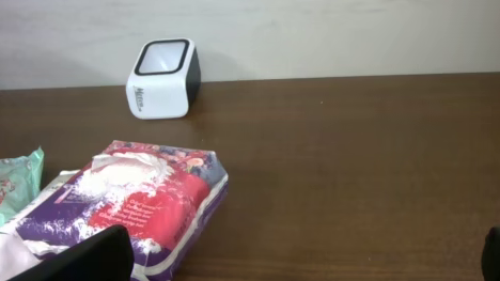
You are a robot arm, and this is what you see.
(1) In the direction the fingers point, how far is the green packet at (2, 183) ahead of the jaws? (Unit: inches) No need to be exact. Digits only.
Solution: 8
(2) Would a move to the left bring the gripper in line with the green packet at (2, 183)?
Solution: Yes.
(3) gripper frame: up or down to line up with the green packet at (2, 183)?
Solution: down
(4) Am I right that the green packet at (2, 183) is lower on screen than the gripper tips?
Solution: No.
